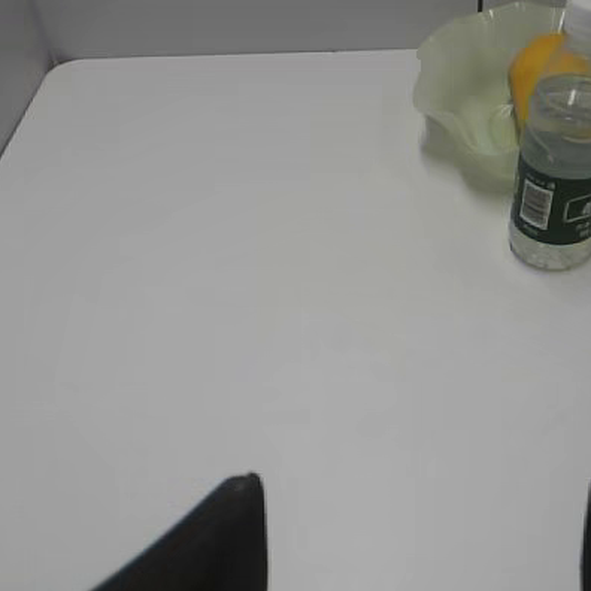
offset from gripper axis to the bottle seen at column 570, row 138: Right: 8.8 centimetres, up: 2.9 centimetres
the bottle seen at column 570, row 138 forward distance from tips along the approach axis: 32.8 centimetres
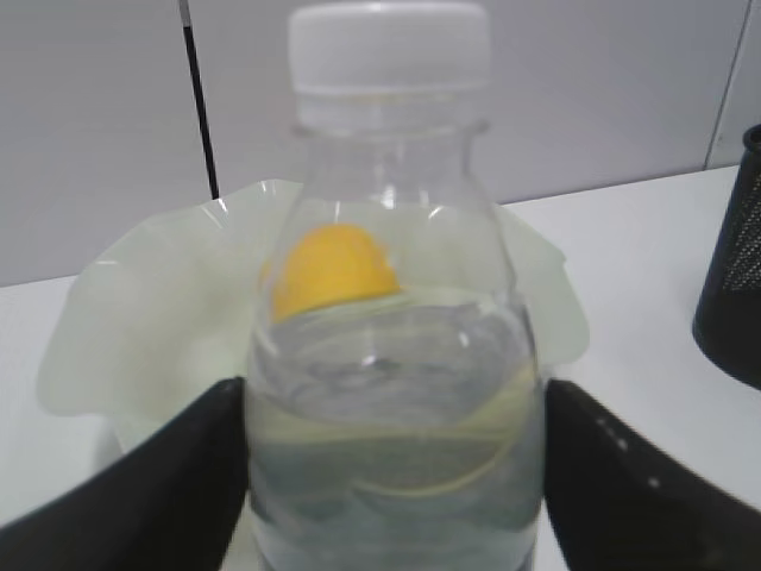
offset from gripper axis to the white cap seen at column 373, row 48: Left: 0.8 centimetres, up: 7.1 centimetres
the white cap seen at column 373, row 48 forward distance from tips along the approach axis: 26.3 centimetres
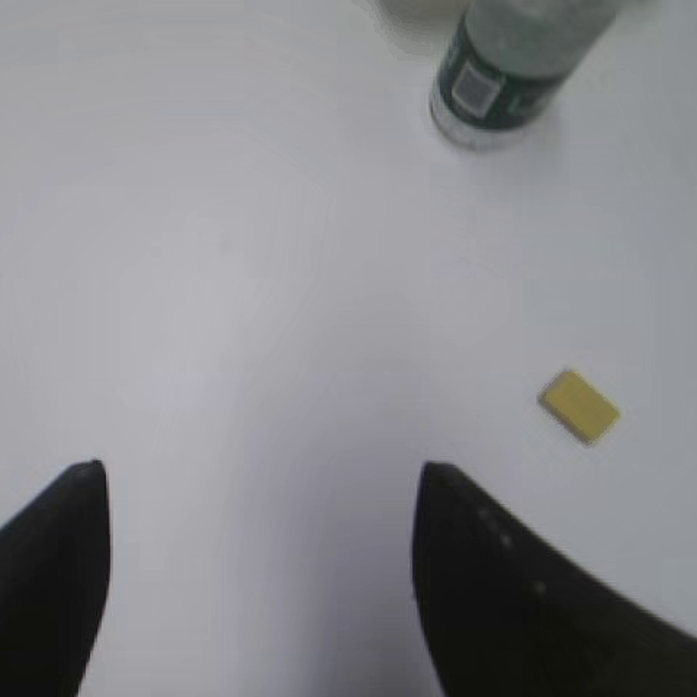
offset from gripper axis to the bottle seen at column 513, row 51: Right: 11.1 centimetres, up: 7.4 centimetres
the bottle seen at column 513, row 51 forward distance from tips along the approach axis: 23.1 centimetres
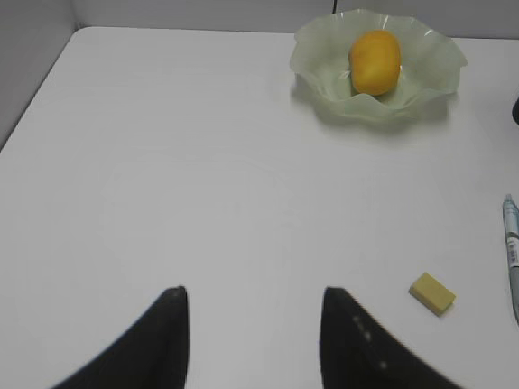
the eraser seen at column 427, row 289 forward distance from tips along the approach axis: 23.3 centimetres
